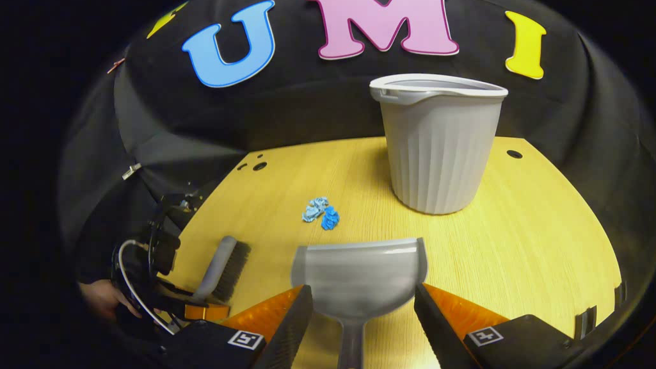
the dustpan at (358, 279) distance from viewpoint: 27.7cm
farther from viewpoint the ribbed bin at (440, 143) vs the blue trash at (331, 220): The blue trash
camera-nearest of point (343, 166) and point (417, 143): Point (417, 143)
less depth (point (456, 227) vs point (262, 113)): Point (456, 227)
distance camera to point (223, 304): 27.4cm
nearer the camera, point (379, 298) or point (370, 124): Point (379, 298)
